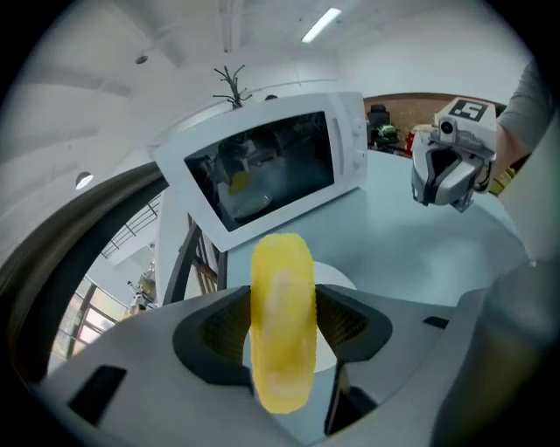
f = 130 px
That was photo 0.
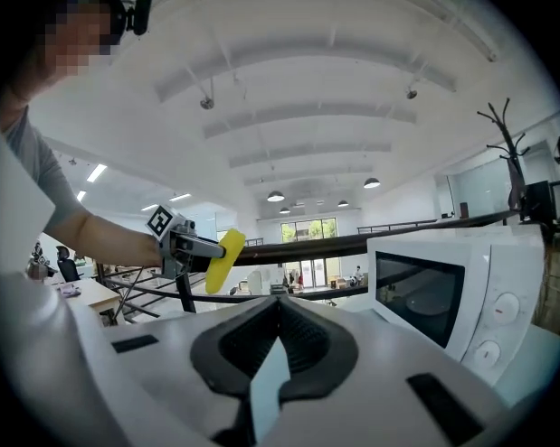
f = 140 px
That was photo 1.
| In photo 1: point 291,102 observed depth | 2.366 m. |
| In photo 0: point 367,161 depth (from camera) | 0.290 m. |
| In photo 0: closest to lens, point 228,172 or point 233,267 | Point 228,172. |
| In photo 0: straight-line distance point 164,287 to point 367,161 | 2.483 m. |
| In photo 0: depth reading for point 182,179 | 0.186 m. |
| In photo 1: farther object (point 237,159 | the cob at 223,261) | Point 237,159. |
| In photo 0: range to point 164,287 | 1.424 m. |
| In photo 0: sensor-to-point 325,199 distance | 0.312 m. |
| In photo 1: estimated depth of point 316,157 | 4.337 m. |
